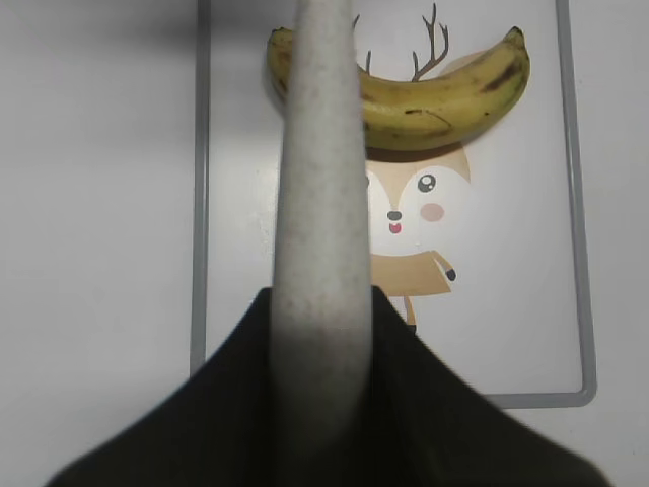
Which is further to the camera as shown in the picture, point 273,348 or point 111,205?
point 111,205

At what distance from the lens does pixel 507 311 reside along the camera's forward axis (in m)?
0.280

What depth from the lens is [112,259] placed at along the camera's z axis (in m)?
0.281

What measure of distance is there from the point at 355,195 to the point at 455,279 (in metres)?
0.200

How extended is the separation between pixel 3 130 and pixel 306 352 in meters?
0.281

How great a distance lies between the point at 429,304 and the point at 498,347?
0.044 meters

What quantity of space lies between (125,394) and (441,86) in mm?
238

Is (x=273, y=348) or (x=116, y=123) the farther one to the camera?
(x=116, y=123)

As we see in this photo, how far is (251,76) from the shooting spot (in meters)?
0.292

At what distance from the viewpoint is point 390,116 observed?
254 mm

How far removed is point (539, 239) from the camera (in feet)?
0.935

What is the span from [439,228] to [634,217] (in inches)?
4.50

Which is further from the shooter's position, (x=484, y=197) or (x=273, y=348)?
(x=484, y=197)

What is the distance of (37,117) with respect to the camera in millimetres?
289

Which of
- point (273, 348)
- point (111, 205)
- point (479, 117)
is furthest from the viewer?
point (111, 205)

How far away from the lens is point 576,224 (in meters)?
0.287

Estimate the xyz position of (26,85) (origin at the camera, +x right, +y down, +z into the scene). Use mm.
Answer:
(-174, -81, 291)

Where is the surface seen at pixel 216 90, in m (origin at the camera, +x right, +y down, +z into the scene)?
(-0.064, -0.078, 0.291)

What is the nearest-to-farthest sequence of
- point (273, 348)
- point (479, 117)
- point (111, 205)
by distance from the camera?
point (273, 348) → point (479, 117) → point (111, 205)

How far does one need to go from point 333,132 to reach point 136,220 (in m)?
0.217

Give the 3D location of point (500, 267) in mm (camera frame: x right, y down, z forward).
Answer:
(99, 24, 283)

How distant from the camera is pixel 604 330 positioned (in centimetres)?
28.4

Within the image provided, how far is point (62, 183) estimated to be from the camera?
0.936 feet
